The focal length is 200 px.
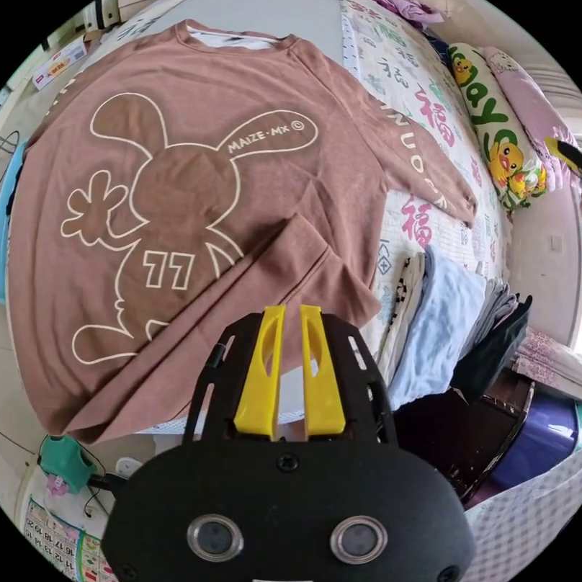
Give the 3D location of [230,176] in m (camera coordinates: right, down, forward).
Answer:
(-0.076, -0.145, 0.227)

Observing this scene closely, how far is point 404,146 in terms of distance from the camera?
326 mm

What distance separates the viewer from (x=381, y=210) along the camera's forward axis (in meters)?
0.315

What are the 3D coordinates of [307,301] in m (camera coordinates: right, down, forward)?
(0.024, 0.014, 0.279)

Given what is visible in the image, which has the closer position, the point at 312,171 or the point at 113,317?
the point at 113,317

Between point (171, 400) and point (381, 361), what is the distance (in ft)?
1.261

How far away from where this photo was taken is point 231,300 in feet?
0.805

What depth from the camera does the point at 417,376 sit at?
1.268ft

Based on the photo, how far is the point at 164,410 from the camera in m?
0.216

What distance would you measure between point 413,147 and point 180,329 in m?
0.561

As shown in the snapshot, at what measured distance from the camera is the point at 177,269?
0.218m

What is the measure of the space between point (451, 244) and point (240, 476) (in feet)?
2.025

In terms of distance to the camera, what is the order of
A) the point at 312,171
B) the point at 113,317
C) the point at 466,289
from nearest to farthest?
the point at 113,317 → the point at 312,171 → the point at 466,289

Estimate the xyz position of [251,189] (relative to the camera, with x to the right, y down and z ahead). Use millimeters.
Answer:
(-50, -130, 238)

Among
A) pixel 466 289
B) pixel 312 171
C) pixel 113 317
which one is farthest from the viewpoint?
pixel 466 289

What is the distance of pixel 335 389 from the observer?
0.232 feet

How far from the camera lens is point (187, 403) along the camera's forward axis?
0.227 m

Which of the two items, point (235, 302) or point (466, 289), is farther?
point (466, 289)

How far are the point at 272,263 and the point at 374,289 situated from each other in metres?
0.204

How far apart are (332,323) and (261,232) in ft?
0.598

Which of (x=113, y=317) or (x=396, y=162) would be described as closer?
(x=113, y=317)

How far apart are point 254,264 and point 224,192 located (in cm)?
9.9

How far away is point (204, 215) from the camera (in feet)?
0.731
